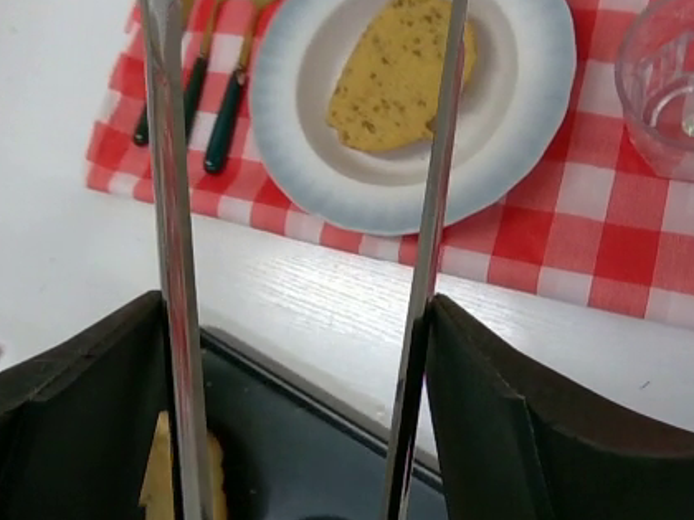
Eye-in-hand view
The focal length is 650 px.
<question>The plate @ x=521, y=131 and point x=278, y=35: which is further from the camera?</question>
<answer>point x=278, y=35</answer>
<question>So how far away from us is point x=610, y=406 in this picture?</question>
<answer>8.7 centimetres</answer>
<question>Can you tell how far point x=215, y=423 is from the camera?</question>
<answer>46.0 centimetres</answer>
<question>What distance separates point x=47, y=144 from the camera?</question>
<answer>56.3 centimetres</answer>
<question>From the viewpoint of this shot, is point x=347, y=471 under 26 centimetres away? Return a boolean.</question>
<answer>false</answer>
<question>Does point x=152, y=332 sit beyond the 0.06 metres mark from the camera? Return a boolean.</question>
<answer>true</answer>
